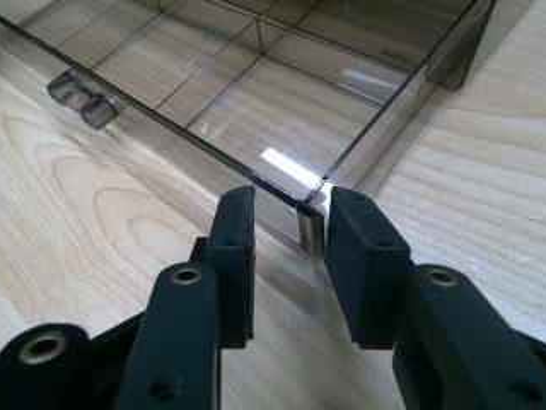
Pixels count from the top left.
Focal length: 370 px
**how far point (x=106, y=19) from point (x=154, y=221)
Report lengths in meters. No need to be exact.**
About 0.14 m

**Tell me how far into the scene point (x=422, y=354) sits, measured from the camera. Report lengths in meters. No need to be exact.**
About 0.07 m

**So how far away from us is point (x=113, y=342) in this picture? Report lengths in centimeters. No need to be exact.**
About 6 cm

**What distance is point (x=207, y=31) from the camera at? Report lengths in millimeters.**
About 187 mm

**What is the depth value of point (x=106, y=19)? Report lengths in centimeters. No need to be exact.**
About 20 cm

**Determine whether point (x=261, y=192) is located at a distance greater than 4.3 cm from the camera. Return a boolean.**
True

